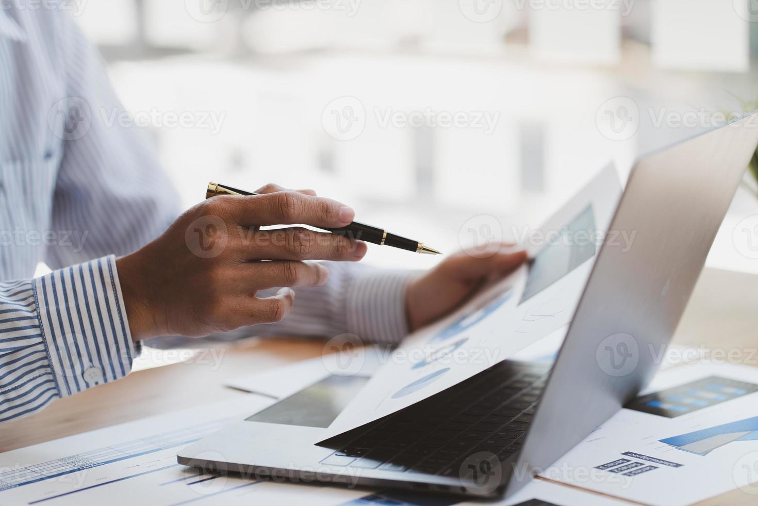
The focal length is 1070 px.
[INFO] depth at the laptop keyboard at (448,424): 58.3 centimeters
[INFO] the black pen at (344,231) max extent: 14.0 centimeters
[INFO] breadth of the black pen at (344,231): 1.0 centimeters
